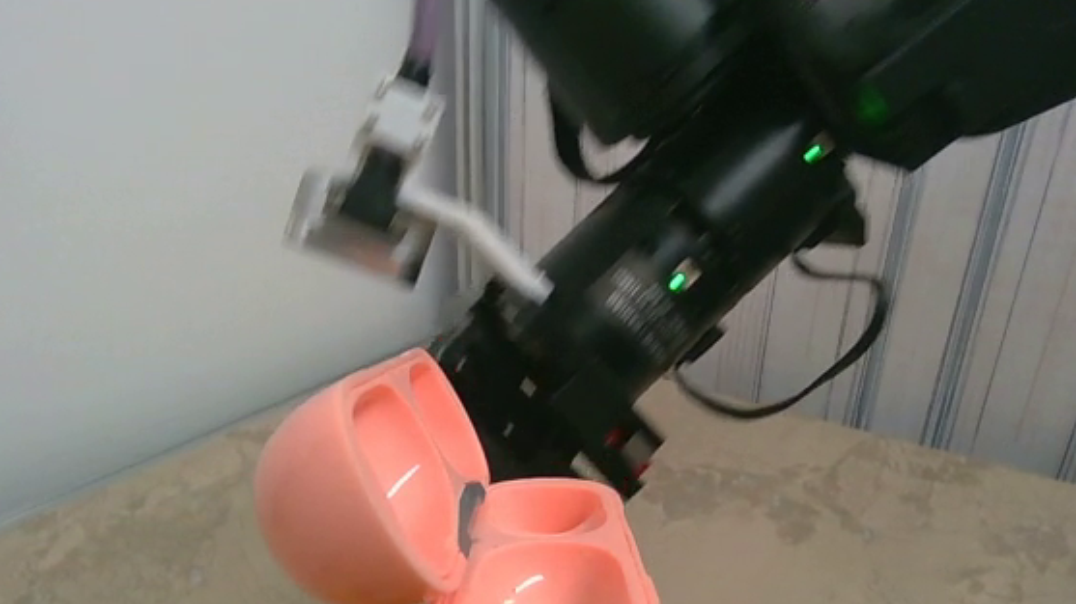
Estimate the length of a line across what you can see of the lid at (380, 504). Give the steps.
Actual size ≈ 2.0 cm
Edge pixels: (324, 393), (427, 598)
Size in pixels = √((427 − 324)² + (598 − 393)²) = 229 px
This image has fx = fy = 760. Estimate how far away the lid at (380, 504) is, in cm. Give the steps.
Depth = focal length × actual size / size in pixels = 760 × 2.0 / 229 = 6.6 cm
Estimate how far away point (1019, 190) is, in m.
0.632
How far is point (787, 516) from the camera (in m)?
0.564
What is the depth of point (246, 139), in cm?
71.6
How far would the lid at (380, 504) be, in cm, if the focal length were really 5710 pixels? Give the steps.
Depth = focal length × actual size / size in pixels = 5710 × 2.0 / 229 = 49.9 cm
